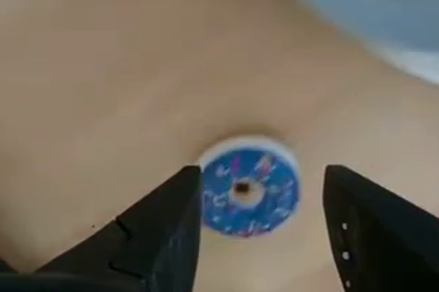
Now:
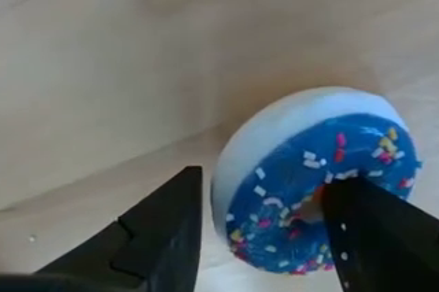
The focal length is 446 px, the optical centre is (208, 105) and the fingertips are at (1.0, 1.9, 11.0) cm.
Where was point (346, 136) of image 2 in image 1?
[259, 162]
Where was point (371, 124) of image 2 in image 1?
[272, 154]
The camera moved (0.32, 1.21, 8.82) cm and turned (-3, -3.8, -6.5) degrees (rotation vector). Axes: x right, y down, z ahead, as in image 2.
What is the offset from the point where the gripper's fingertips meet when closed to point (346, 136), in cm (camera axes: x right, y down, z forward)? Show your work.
In image 1: (259, 162)
Lens distortion: small
With the camera's turn undone = (259, 162) rotated by (3, 3.8, 6.5) degrees = (283, 146)
Parallax in x = 283 - 346 = -63 px
Pixels from centre = 283 - 208 = 75 px
Depth = (focal length * move right - pixels from centre * move ahead) / parallax = (446 * 0.32 - 75 * 8.82) / (-63) = (142.72 - 661.5) / (-63) = -518.78 / (-63) = 8.2 cm
Right of the camera = (x - centre x) * depth / focal length = (346 - 208) * 8.2 / 446 = 2.5 cm
Down from the camera = (y - centre y) * depth / focal length = (136 - 105) * 8.2 / 446 = 0.6 cm
From the fingertips = (right, down, depth) - fingertips = (2.5, 0.6, 8.2) - (1.0, 1.9, 11.0) = (1.5, -1.3, -2.8) cm
Between the fingers? no
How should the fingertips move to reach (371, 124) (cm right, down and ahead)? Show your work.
In image 1: (272, 154)
Lens distortion: small
With the camera's turn undone = (272, 154) rotated by (3, 3.8, 6.5) degrees = (297, 140)
Parallax in x = 297 - 371 = -74 px
Pixels from centre = 297 - 208 = 89 px
Depth = (focal length * move right - pixels from centre * move ahead) / parallax = (446 * 0.32 - 89 * 8.82) / (-74) = (142.72 - 784.98) / (-74) = -642.26 / (-74) = 8.7 cm
Right of the camera = (x - centre x) * depth / focal length = (371 - 208) * 8.7 / 446 = 3.2 cm
Down from the camera = (y - centre y) * depth / focal length = (124 - 105) * 8.7 / 446 = 0.4 cm
From the fingertips = (right, down, depth) - fingertips = (3.2, 0.4, 8.7) - (1.0, 1.9, 11.0) = (2.2, -1.5, -2.3) cm
Between the fingers? no
